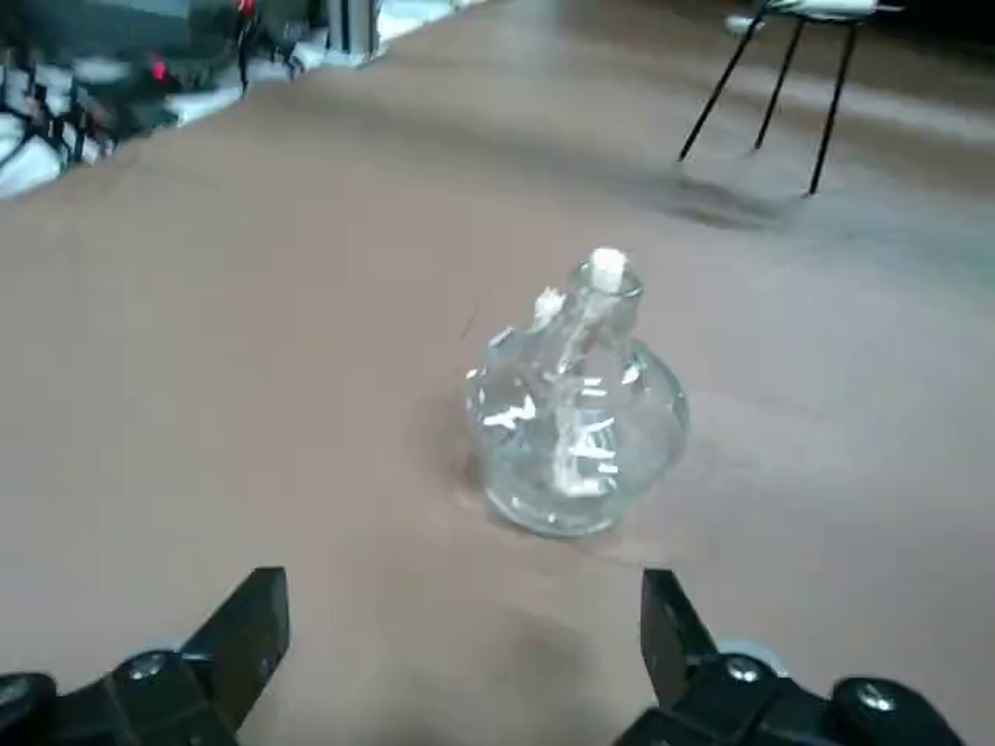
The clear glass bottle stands 3.6 inches high.
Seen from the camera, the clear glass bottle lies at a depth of 8.3 inches.
